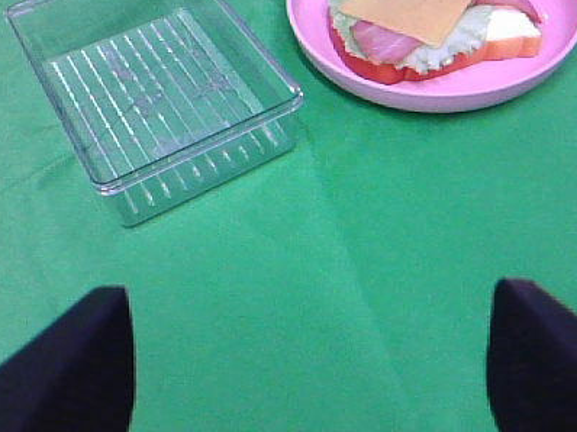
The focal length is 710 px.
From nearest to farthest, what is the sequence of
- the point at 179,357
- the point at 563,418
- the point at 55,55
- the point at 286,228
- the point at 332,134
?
the point at 563,418
the point at 179,357
the point at 286,228
the point at 332,134
the point at 55,55

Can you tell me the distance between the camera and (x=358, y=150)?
46.1cm

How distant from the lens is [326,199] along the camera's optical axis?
17.32 inches

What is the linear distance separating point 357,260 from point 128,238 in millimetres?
137

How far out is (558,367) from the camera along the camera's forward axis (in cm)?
9.4

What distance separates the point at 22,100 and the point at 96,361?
0.445 metres

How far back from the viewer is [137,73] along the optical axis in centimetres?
51.4

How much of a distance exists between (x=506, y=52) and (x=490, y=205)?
12.6 cm

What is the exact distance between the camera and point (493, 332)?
0.391 ft

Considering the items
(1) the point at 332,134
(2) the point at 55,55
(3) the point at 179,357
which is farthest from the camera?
(2) the point at 55,55

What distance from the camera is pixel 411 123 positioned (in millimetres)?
470

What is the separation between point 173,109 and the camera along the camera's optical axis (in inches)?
19.29

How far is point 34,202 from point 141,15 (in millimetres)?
177

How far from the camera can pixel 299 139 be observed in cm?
46.9

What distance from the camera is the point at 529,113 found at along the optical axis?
46.9cm

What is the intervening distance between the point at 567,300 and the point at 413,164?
0.398 feet

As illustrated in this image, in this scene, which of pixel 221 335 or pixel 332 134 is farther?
pixel 332 134

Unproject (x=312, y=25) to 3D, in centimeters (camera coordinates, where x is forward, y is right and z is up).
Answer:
(51.4, 1.7, 14.0)

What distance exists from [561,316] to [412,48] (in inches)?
15.44

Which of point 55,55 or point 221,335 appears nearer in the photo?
point 221,335

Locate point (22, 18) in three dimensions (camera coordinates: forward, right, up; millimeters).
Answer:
(496, -185, 138)

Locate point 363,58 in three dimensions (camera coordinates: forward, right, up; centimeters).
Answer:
(47.8, 5.1, 10.7)

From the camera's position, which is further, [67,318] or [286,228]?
[286,228]
